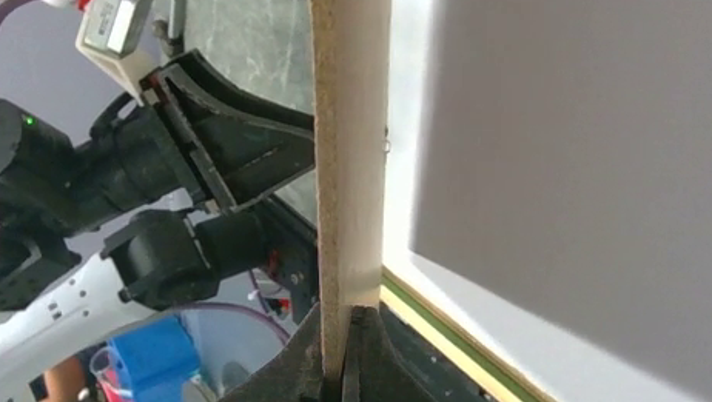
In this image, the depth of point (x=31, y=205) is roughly 41.8 cm.
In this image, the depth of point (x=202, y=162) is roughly 43.2 cm.
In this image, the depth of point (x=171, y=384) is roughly 106.4 cm.
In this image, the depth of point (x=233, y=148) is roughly 43.9 cm.
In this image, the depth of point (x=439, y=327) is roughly 46.8 cm.
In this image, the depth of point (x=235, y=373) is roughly 95.2 cm.
